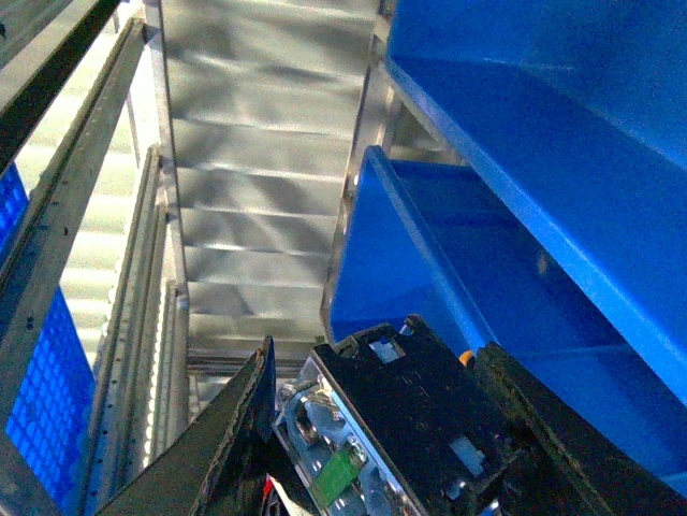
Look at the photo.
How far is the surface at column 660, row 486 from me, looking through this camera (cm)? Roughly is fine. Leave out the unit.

6

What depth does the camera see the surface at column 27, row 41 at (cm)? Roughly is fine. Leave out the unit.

35

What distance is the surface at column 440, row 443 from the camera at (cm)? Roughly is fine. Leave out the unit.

7

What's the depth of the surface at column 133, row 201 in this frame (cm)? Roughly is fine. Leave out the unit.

96

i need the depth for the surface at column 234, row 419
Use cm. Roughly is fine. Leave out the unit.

7

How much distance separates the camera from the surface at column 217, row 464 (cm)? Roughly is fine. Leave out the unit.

6

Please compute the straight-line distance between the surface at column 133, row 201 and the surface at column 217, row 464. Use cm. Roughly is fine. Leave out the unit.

102

